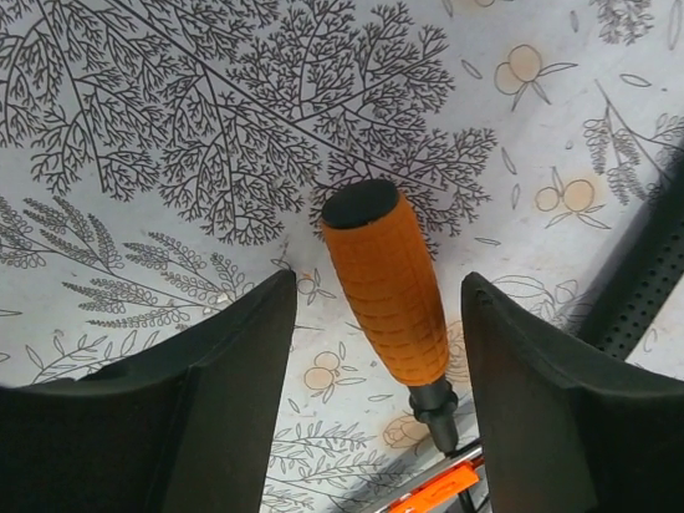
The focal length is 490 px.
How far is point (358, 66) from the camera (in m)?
0.13
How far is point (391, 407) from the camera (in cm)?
17.7
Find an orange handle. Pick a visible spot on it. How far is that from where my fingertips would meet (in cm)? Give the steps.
Where the fingertips would meet: at (376, 281), depth ≈ 14.9 cm
Orange handle: at (381, 258), depth ≈ 12.3 cm
Forward = object depth − fingertip depth = 12.3 − 14.9 = -2.6 cm
Right of the fingertips ≈ 0.2 cm
Down from the fingertips ≈ -0.9 cm
Distance = √(forward² + right² + down²) = √((-2.6)² + 0.2² + (-0.9)²) = 2.8 cm
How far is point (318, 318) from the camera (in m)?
0.16
